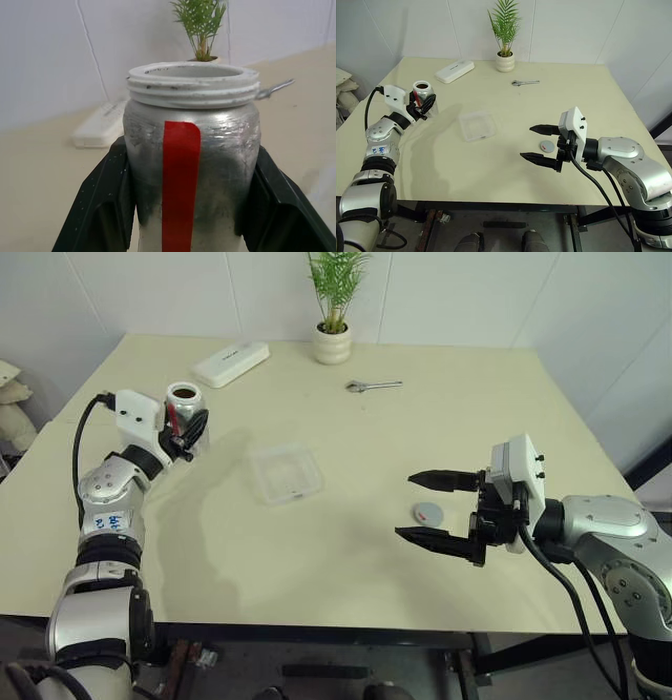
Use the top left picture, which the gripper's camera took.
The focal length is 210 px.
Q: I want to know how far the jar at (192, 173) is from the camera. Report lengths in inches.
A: 2.3 inches
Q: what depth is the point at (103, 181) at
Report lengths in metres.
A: 0.063 metres
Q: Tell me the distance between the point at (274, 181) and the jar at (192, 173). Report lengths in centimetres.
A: 2.5 centimetres
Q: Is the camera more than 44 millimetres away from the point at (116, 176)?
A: Yes
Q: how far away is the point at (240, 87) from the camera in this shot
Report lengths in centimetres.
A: 5.9 centimetres
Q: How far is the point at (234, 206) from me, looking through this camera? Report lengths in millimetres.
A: 66 millimetres
